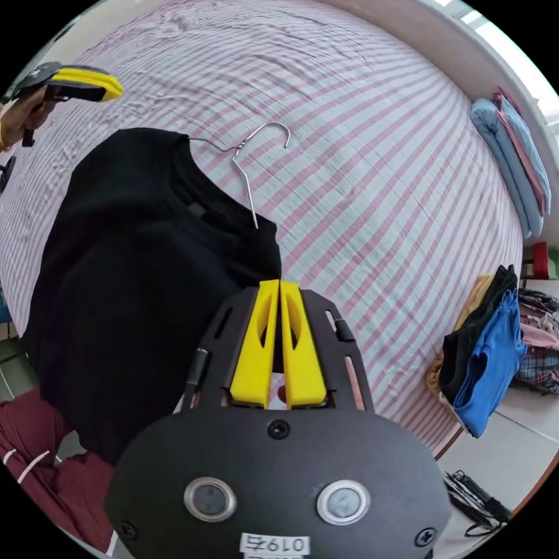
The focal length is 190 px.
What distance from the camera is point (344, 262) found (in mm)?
289

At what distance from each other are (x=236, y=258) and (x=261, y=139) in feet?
0.689

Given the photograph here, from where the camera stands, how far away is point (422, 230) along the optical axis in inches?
12.08

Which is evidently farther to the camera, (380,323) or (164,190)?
(380,323)

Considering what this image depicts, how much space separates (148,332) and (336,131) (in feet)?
1.568

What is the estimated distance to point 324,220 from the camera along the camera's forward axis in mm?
283

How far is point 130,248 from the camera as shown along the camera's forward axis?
0.796ft

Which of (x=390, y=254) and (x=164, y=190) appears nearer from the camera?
(x=164, y=190)

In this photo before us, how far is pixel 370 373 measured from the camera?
0.973 ft

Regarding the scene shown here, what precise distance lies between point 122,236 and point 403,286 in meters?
0.501

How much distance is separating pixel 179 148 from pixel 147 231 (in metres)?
0.152

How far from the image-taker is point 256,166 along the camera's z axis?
26.7 centimetres

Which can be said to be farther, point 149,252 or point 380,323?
point 380,323

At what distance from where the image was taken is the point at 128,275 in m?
0.241

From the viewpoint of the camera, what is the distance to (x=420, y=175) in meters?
0.306

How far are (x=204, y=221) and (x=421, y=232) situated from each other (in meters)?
0.401

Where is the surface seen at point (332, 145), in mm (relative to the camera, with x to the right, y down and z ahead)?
(94, -242, 279)

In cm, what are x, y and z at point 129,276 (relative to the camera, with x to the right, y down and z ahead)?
(-24.0, -0.6, 24.1)

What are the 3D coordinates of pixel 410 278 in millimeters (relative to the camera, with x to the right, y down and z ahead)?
(249, -2, 303)

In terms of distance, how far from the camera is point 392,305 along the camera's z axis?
0.299m

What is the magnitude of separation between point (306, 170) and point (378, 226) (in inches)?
6.10
